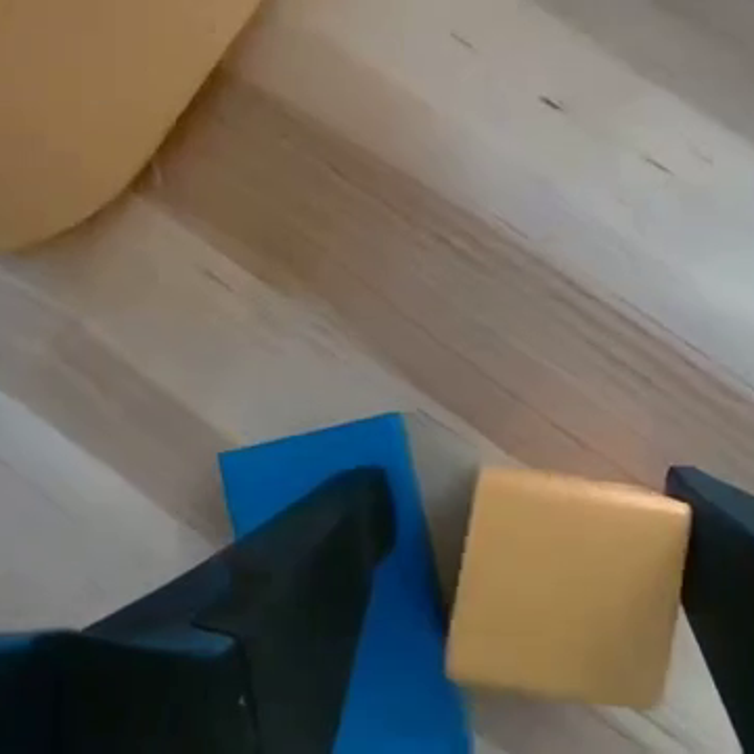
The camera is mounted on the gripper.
lateral offset of the orange cube at (566, 587) from the gripper fingers?
=> Right: 0.3 centimeters
What distance separates the orange cube at (566, 587) from the camera?
=> Approximately 9.1 centimeters
To point my fingers straight at the blue block at (405, 625), up or down in my image?
=> Down
In order to align with the blue block at (405, 625), should the arm translate left or right?
=> Left
up or down, gripper frame, gripper line to the orange cube at (566, 587), how far
=> Down: 0.3 centimeters
